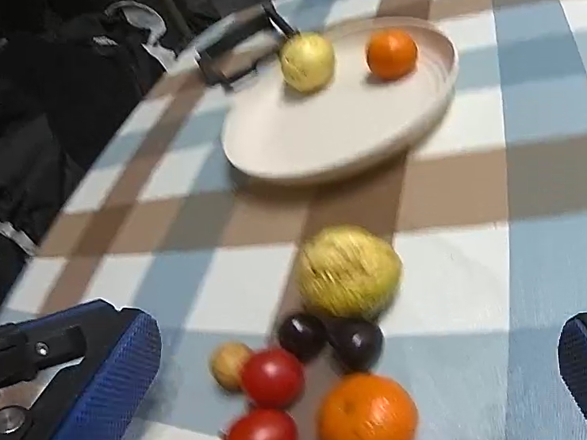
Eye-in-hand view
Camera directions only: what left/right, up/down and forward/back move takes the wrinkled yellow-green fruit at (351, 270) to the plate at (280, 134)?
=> 6.7 centimetres to the left, 8.8 centimetres up and 19.2 centimetres forward
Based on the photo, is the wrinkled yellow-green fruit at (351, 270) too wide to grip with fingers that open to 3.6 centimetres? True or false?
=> true
